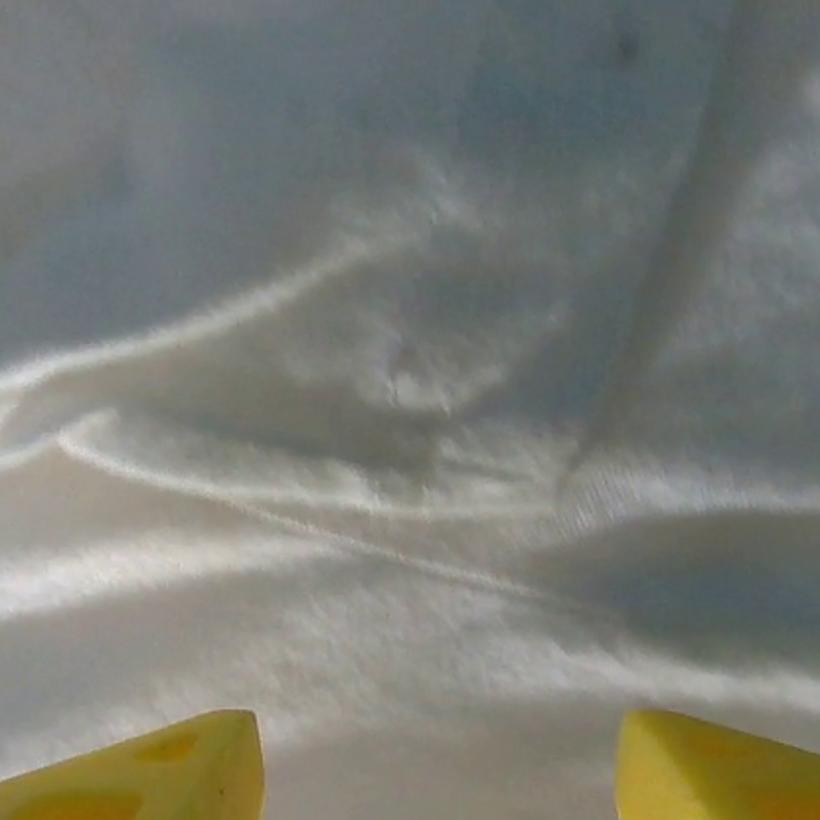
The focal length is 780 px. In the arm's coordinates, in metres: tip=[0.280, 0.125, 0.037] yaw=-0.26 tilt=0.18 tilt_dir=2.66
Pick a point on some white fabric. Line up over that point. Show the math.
White fabric: at (443, 374)
Spot straight below the gripper: (467, 615)
Error right in the picture ~ -0.003 m
Error up in the picture ~ 0.039 m
Picture right, in the arm's axes = (cos(yaw), sin(yaw)) = (cos(-0.26), sin(-0.26)) = (0.966, -0.257)
Picture up, in the arm's axes = (-sin(yaw), cos(yaw)) = (0.257, 0.966)
Move = error right * picture right + error up * picture up = -0.003 * (0.966, -0.257) + 0.039 * (0.257, 0.966) = (0.007, 0.038) m
Target = tip + move = (0.280, 0.125) + (0.007, 0.038) = (0.287, 0.163) m
Length of the move = sqrt(0.007**2 + 0.038**2) = 0.039 m
Lined up before the move (within 0.02 m)? 0.039 >= 0.02, so no
